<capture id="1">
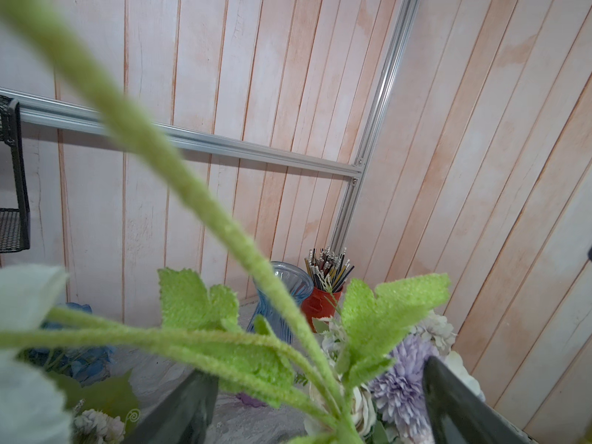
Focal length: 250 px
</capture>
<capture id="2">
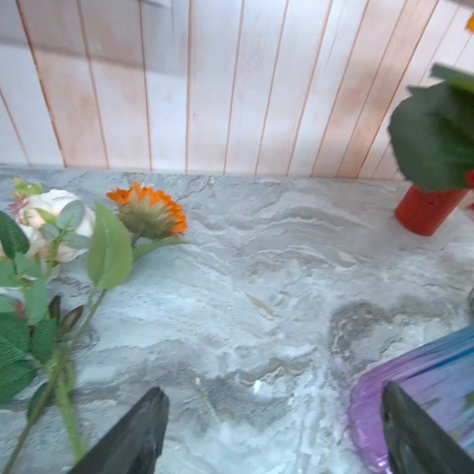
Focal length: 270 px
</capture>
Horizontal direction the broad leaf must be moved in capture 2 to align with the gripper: right.
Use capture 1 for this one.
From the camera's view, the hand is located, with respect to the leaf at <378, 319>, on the left.
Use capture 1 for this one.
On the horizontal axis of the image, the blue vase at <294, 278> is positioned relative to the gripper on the left.
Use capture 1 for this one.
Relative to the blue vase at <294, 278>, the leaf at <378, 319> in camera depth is closer.
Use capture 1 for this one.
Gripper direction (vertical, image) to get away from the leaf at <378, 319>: down.
